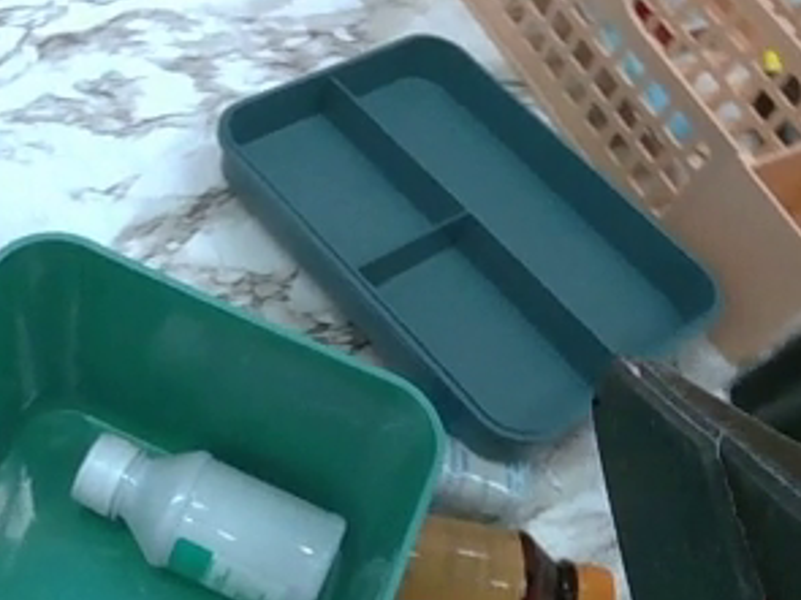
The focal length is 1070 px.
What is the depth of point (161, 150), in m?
0.526
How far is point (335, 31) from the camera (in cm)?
59.5
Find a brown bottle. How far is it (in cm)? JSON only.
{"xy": [481, 587], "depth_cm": 39.5}
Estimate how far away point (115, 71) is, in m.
0.548
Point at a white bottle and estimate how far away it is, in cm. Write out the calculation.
Position in the image: (205, 519)
Edge pixels: (82, 463), (325, 577)
Apparent size = √((325 − 82)² + (577 − 463)²) = 268 px
Physical size ≈ 9.9 cm
Distance = focal length × physical size / apparent size = 1070 × 9.9 / 268 = 39.5 cm
